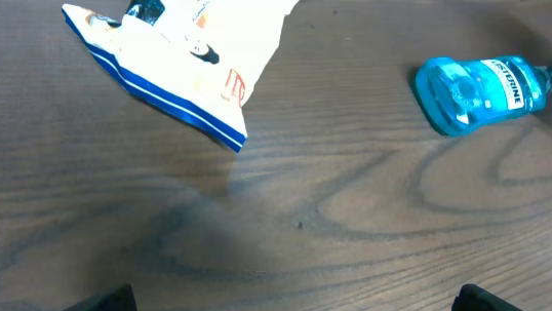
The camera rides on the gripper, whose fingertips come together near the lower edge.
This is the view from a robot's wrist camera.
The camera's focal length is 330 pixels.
### Need to know: does aligning with the blue mouthwash bottle located at x=476, y=92 require a leftward move of the jaws? True or false?
false

### In end-effector terms, how much left/right and up/down until the tool tip points at the snack bag located at x=186, y=50? Use a full sentence.
The end effector points straight at the snack bag located at x=186, y=50 after shifting 60 millimetres to the left and 58 millimetres up.

### How far must I push the gripper forward so the fingertips line up with the blue mouthwash bottle located at x=476, y=92? Use a full sentence.
Projected onto the approach axis, the distance from the fingertips to the blue mouthwash bottle located at x=476, y=92 comes to 225 millimetres.

